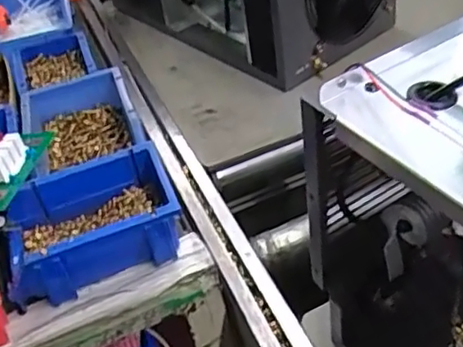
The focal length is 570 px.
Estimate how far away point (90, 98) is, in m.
0.625
